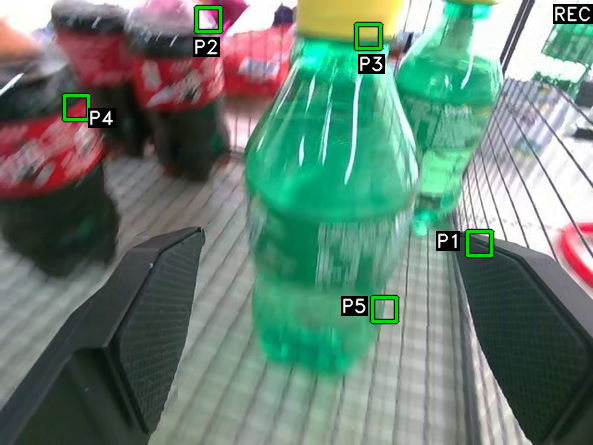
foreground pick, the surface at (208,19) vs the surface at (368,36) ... the surface at (368,36)
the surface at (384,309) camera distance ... 218 mm
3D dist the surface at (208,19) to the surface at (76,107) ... 122 mm
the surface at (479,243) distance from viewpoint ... 88 mm
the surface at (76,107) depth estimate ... 175 mm
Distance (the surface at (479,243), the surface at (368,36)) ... 62 mm
